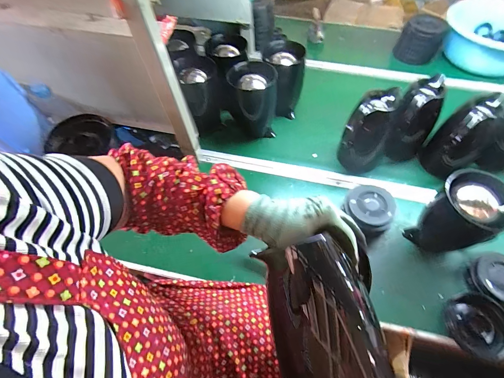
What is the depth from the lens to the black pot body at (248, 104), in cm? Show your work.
Edges: (254, 60), (252, 138)
Actual size parallel to the image plane ≈ 23.1 cm
Apparent size = √((254 - 252)² + (138 - 60)²) = 78 px
Focal length ≈ 260 px
Depth = focal length · actual size / apparent size = 260 · 23.1 / 78 = 77.0 cm
